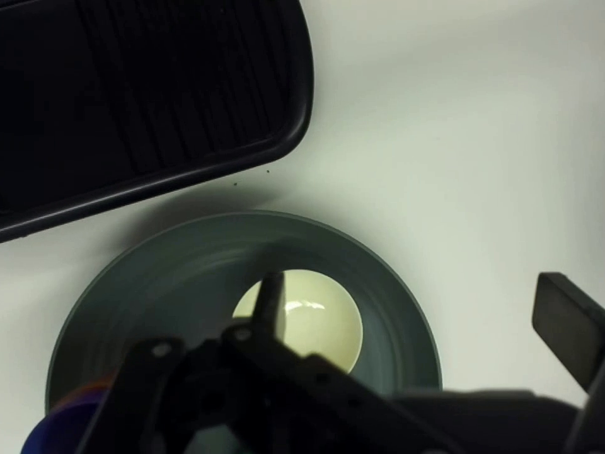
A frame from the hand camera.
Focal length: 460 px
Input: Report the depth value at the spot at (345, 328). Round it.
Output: 29 cm
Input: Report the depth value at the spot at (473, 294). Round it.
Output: 34 cm
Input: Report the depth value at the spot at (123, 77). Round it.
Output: 30 cm
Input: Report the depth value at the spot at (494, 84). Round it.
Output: 32 cm
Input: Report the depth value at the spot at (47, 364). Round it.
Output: 32 cm
